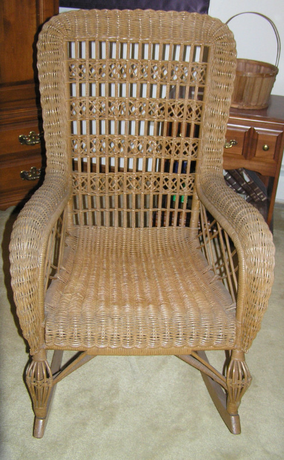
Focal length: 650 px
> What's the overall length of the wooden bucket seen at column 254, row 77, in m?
0.355 m.
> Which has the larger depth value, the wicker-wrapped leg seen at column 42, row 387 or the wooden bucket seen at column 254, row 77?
The wooden bucket.
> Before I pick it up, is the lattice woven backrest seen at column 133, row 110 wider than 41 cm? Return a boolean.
True
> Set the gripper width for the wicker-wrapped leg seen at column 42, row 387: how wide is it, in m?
0.072 m.
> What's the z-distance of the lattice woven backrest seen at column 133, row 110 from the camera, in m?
2.028 m.
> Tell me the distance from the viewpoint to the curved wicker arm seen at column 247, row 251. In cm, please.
164.8 cm.
